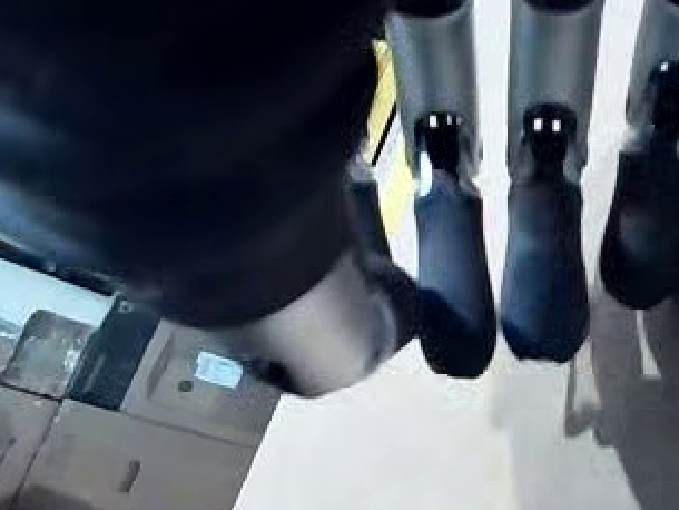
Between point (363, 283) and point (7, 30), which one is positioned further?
point (363, 283)

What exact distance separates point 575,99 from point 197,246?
0.070 meters

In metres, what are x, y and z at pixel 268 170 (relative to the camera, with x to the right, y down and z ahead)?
(-0.006, -0.008, 0.066)

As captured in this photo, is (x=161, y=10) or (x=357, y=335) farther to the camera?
(x=357, y=335)

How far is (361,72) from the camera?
68 millimetres

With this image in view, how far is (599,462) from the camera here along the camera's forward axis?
0.102 m

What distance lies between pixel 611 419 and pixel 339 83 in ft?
0.230

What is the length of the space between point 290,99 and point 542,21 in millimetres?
56

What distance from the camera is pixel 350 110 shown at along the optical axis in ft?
0.228

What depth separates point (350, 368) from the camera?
0.333 ft

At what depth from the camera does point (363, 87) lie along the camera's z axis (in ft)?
0.231

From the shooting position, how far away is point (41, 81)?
0.054 metres

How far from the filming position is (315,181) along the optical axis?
7.2cm

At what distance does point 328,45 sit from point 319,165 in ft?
0.042

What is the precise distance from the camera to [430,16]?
0.108 metres

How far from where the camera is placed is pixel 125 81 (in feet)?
0.181

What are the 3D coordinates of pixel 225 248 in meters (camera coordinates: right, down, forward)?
(-0.011, -0.001, 0.071)

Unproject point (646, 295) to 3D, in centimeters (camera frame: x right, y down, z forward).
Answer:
(4.7, 0.6, 10.2)

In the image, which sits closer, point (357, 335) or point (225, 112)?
point (225, 112)
